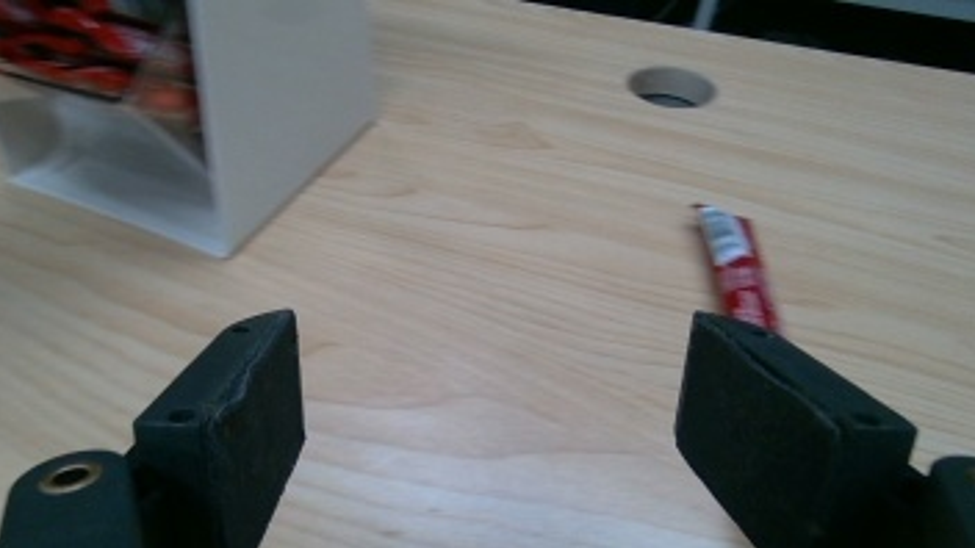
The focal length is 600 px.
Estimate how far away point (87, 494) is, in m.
0.063
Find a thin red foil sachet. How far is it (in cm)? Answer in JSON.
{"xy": [738, 264], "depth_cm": 23.0}
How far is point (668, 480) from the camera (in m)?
0.184
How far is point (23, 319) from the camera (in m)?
0.231
